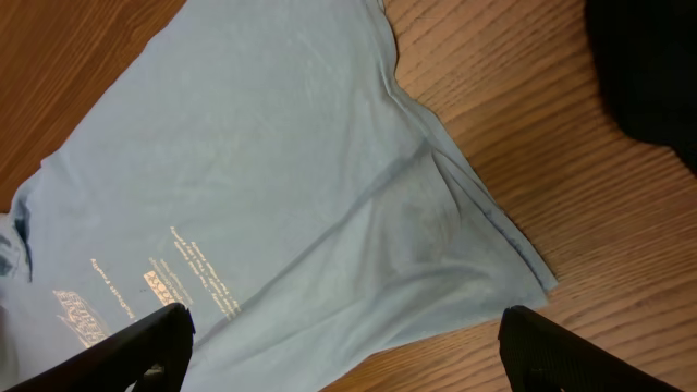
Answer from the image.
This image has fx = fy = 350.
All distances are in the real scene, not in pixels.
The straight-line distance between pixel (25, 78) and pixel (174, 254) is 226 millimetres.
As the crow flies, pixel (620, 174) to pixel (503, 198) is 68 millimetres.
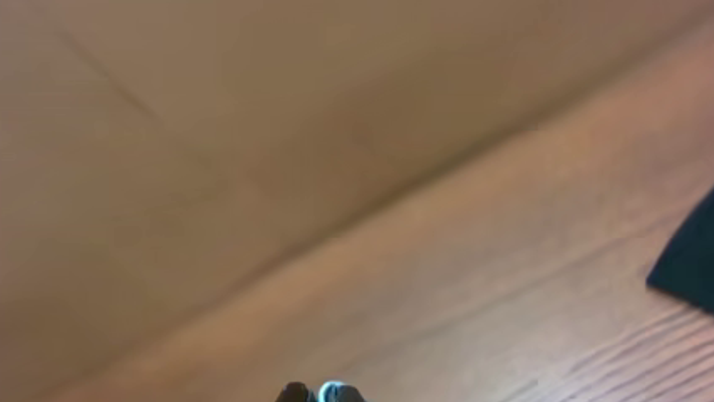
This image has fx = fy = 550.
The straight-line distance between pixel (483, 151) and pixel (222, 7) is 361 millimetres.
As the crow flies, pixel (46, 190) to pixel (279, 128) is 218 millimetres.
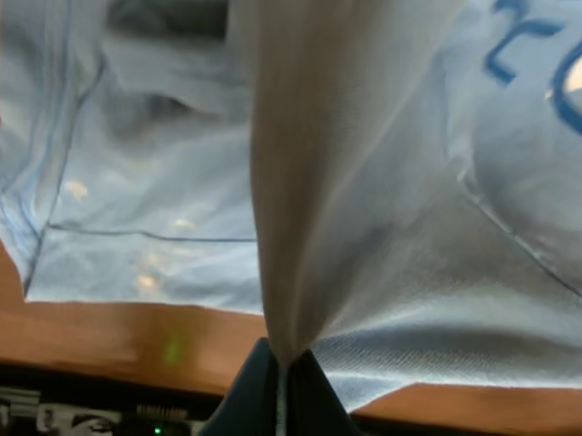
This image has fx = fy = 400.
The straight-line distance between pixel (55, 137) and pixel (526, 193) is 245 millimetres.
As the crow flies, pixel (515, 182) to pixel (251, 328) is 201 millimetres.
